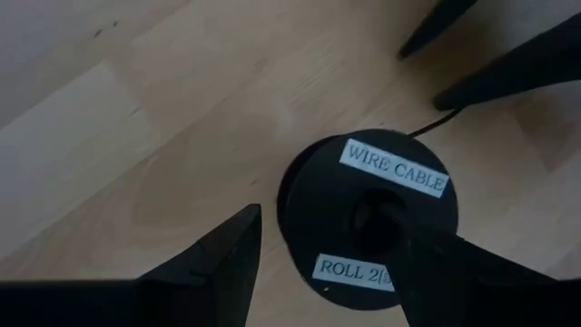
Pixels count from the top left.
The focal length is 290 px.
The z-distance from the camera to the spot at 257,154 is 13.4 centimeters.
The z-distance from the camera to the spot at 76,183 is 12.4 centimeters.
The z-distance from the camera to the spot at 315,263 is 10.5 centimeters.
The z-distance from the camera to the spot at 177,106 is 12.8 centimeters.
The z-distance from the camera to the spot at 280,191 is 13.5 centimeters.
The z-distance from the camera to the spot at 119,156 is 12.6 centimeters.
